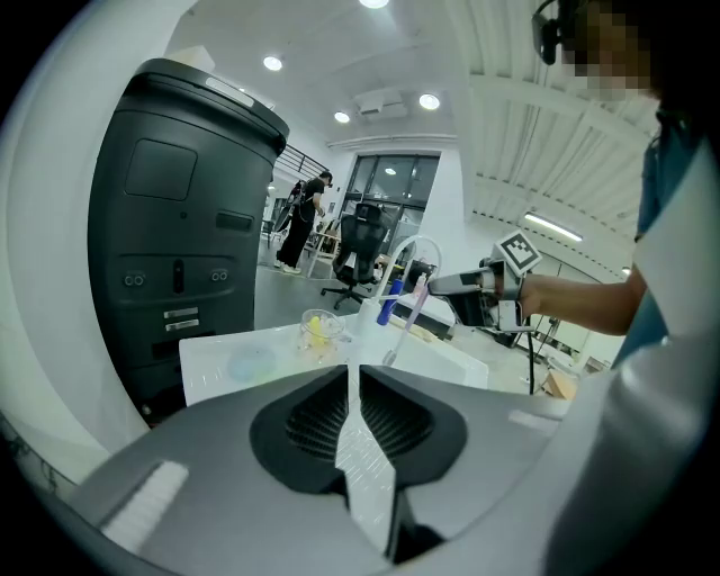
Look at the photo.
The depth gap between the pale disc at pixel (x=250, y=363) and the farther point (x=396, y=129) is 12.8 feet.
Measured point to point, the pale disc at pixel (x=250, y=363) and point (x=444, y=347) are 2.0 feet apart.
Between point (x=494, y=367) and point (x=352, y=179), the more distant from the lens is point (x=352, y=179).
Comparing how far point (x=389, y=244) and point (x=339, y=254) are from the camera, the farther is point (x=389, y=244).
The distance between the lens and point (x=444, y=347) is 1.9 feet.
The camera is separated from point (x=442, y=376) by 1.4 feet.
